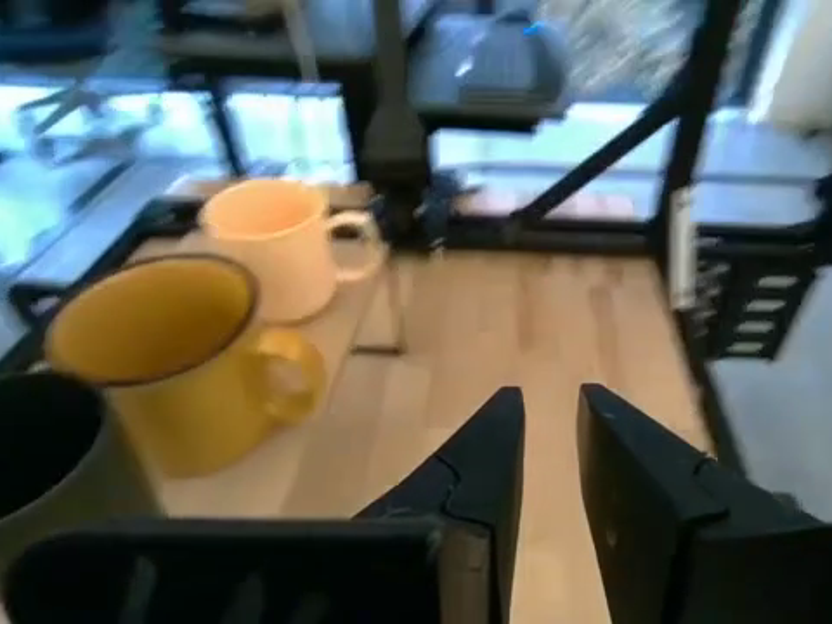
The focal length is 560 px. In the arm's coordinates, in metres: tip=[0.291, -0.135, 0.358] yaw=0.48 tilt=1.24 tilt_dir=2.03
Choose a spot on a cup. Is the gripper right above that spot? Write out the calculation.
Cup: at (255, 208)
Spot straight below the gripper: below the image
Error right in the image: about -0.207 m
Error up in the image: about 0.343 m
Image right, in the arm's axes = (cos(yaw), sin(yaw)) = (cos(0.48), sin(0.48)) = (0.887, 0.462)
Image up, in the arm's axes = (-sin(yaw), cos(yaw)) = (-0.462, 0.887)
Move = error right * image right + error up * image up = -0.207 * (0.887, 0.462) + 0.343 * (-0.462, 0.887) = (-0.342, 0.209) m
Target = tip + move = (0.291, -0.135) + (-0.342, 0.209) = (-0.051, 0.074) m
Distance to move = sqrt((-0.342)^2 + 0.209^2) = 0.401 m
Lined up (within 0.02 m)? 0.401 >= 0.02, so no
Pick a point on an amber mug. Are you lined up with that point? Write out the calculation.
Amber mug: at (155, 331)
Spot straight below the gripper: below the image
Error right in the image: about -0.232 m
Error up in the image: about 0.209 m
Image right, in the arm's axes = (cos(yaw), sin(yaw)) = (cos(0.48), sin(0.48)) = (0.887, 0.462)
Image up, in the arm's axes = (-sin(yaw), cos(yaw)) = (-0.462, 0.887)
Move = error right * image right + error up * image up = -0.232 * (0.887, 0.462) + 0.209 * (-0.462, 0.887) = (-0.302, 0.078) m
Target = tip + move = (0.291, -0.135) + (-0.302, 0.078) = (-0.011, -0.057) m
Distance to move = sqrt((-0.302)^2 + 0.078^2) = 0.312 m
Lined up (within 0.02 m)? 0.312 >= 0.02, so no
